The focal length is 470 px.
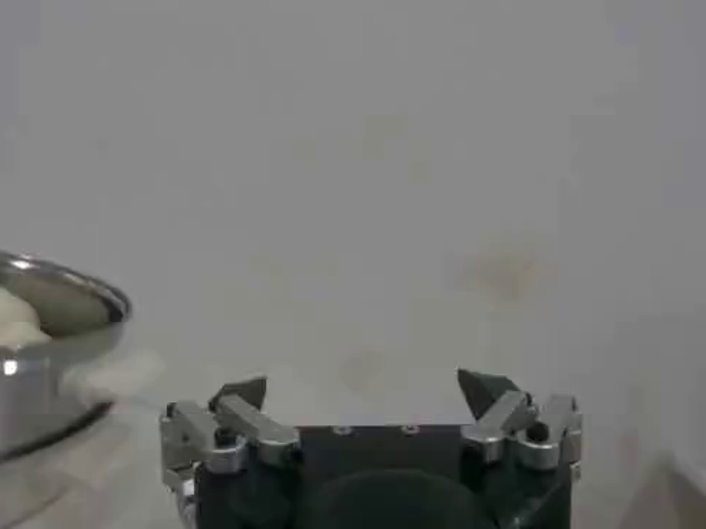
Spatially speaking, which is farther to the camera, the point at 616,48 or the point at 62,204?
the point at 62,204

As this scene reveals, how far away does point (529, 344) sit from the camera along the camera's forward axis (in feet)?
2.034

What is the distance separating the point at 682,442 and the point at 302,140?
634 millimetres

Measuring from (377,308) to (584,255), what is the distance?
27.6 cm

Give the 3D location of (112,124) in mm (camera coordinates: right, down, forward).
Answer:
(-344, -200, 662)

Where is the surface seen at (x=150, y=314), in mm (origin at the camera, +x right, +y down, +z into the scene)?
(-298, 73, 679)

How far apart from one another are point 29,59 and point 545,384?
2.798ft

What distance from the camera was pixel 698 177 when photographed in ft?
1.920

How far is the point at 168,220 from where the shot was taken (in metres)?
0.666

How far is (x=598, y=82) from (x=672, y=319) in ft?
1.026

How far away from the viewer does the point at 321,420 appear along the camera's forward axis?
65.5 cm

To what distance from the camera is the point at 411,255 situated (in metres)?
0.631

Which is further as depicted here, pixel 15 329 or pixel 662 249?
pixel 662 249

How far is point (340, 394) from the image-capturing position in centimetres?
65.3

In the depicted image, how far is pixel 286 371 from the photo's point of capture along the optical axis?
659 mm

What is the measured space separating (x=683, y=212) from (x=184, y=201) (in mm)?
656

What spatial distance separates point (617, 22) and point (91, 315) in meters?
0.687

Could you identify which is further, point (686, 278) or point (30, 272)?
point (686, 278)

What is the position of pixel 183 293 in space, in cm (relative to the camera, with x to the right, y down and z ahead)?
(-24.6, 4.3, 67.2)

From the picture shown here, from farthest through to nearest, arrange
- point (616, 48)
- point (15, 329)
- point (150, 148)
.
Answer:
1. point (150, 148)
2. point (616, 48)
3. point (15, 329)

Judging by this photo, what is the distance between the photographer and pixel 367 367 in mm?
647

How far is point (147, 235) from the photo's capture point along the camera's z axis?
67.1cm

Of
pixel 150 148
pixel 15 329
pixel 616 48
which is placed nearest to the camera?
pixel 15 329
